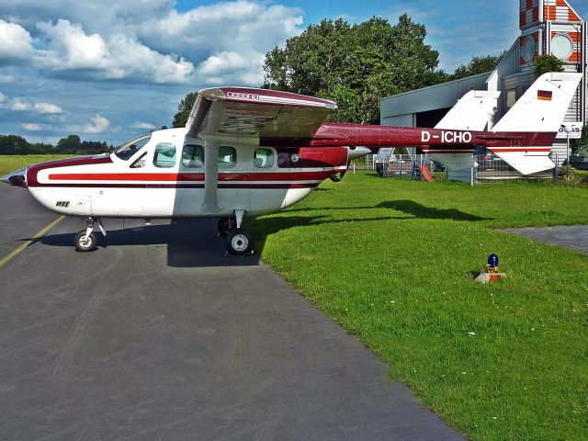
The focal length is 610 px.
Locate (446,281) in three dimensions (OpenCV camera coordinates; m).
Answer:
(2.22, 0.89, 8.95)

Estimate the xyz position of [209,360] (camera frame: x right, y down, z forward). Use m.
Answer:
(-0.85, 1.41, 6.16)

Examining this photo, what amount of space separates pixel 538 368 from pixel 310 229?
9313 millimetres

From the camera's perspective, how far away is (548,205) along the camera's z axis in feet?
61.4

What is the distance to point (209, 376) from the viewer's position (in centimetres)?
570

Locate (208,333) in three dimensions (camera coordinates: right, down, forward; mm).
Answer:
(-996, 1305, 7109)

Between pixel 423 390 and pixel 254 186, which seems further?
pixel 254 186

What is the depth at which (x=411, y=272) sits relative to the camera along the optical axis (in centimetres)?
959

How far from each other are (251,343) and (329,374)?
128 cm

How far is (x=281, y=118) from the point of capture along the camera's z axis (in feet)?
35.0

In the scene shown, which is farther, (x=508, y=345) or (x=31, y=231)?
(x=31, y=231)

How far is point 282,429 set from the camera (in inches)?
180

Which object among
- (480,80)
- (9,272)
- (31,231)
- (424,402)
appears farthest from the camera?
(480,80)

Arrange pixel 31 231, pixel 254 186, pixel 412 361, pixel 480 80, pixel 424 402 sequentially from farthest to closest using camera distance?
1. pixel 480 80
2. pixel 31 231
3. pixel 254 186
4. pixel 412 361
5. pixel 424 402

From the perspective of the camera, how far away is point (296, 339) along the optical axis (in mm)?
6809

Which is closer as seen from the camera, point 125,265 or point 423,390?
point 423,390

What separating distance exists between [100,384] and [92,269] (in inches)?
226

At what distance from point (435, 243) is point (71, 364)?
7.81 metres

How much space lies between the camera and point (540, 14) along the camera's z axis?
3353cm

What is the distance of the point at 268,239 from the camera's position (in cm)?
1382

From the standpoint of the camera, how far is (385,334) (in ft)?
21.9

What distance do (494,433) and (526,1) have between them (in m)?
35.5

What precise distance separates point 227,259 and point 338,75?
62799 mm
